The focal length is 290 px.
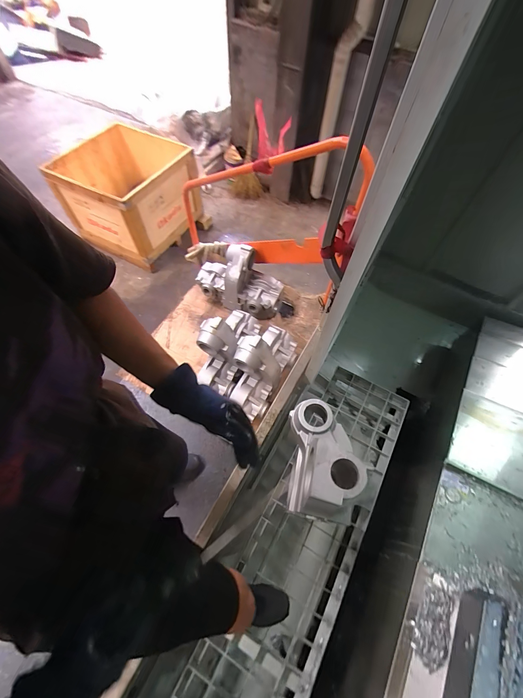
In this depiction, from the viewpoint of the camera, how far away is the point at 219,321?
1.20 meters

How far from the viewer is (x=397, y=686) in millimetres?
723

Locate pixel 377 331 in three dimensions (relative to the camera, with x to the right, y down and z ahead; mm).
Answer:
(674, -103, 1704)

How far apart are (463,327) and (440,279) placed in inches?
10.86

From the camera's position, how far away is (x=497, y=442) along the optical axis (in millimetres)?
1030

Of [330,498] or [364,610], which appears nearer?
[330,498]

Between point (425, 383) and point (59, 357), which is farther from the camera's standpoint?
point (425, 383)

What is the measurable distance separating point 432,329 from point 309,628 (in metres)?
1.39

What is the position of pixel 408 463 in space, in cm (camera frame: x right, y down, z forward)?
(67.1, 52.4, 133.3)

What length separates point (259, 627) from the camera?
84.2 centimetres

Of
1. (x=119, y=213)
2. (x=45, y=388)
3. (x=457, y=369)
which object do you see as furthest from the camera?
(x=119, y=213)

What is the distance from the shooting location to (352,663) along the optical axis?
98.0 cm

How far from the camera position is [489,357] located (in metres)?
1.19

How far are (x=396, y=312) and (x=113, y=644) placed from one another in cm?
165.5

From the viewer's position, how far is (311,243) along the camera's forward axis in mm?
1295

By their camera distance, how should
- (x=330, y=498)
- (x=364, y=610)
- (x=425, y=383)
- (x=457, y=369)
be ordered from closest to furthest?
(x=330, y=498)
(x=364, y=610)
(x=457, y=369)
(x=425, y=383)

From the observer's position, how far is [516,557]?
0.84 metres

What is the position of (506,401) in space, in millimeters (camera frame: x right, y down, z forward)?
(914, 197, 1089)

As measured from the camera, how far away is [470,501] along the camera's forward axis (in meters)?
0.92

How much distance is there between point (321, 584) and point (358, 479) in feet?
1.71

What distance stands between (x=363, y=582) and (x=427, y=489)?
45.0 centimetres

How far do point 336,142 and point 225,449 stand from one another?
3.922 ft

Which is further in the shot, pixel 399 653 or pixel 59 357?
pixel 399 653
